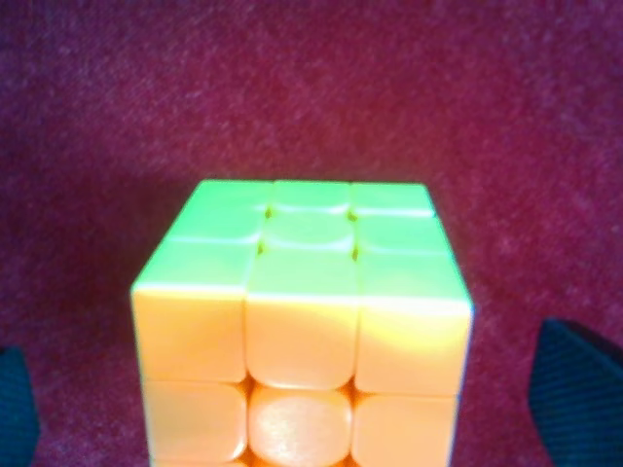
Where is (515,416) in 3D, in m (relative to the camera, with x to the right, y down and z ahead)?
(0.059, 0.051, 0.179)

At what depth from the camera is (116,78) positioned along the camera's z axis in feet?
0.462

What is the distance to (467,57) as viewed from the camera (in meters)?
0.135

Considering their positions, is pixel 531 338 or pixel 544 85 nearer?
pixel 544 85

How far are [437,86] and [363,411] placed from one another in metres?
0.075

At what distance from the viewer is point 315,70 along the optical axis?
13.8 centimetres

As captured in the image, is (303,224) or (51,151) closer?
(303,224)

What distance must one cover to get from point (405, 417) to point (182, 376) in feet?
0.136

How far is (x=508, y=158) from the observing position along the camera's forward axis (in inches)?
5.69

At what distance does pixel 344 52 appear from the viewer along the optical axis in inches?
5.34

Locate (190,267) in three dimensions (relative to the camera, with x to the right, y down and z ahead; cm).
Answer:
(-2.3, 0.4, 10.6)

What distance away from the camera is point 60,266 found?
0.164 metres

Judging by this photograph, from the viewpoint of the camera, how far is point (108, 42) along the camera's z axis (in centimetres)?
13.7

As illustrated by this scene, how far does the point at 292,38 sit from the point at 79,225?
7.4 centimetres

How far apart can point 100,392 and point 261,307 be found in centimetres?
10.5

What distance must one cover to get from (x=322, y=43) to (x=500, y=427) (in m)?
0.123

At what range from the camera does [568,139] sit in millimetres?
142

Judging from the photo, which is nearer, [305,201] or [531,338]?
[305,201]

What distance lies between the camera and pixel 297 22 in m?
0.134

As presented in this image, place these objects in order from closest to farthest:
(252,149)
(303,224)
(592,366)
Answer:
(592,366), (303,224), (252,149)

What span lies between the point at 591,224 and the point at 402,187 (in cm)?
4.9

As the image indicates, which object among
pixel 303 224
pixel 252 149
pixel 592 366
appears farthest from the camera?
pixel 252 149

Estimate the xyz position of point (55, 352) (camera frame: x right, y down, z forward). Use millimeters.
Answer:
(-77, 31, 177)
